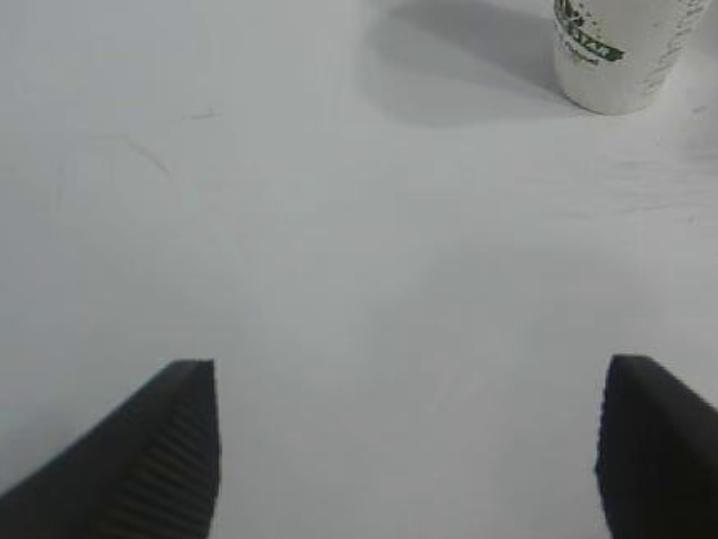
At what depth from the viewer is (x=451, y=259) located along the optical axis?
40.5cm

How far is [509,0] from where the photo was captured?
0.476m

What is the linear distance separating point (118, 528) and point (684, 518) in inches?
2.33

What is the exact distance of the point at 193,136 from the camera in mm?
453

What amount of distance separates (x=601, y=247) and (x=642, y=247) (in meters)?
0.019

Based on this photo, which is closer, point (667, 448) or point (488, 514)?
point (667, 448)

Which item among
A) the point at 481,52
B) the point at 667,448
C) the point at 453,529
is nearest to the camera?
the point at 667,448

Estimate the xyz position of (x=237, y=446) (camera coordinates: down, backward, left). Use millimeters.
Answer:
(75, -376, 51)

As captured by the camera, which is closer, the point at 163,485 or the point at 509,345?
the point at 163,485

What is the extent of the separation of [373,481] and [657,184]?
0.197m

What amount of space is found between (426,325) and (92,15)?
0.274 meters

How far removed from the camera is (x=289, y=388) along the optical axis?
385mm

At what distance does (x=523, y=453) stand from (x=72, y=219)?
0.805 ft

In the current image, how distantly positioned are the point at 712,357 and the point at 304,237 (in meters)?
0.195

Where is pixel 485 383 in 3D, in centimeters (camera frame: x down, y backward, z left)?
(5.0, -37.7, -5.5)

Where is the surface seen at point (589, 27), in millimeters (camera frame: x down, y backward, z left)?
(-110, -377, -104)

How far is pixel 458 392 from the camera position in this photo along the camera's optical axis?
0.376 meters

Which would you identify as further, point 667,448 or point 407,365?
point 407,365

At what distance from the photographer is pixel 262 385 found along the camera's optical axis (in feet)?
1.270

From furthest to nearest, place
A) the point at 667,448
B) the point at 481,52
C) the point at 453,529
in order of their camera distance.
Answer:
the point at 481,52
the point at 453,529
the point at 667,448

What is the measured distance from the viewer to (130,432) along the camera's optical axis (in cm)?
9.9

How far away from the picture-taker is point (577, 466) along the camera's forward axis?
35.7 centimetres

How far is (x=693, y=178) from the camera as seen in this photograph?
41.2 centimetres
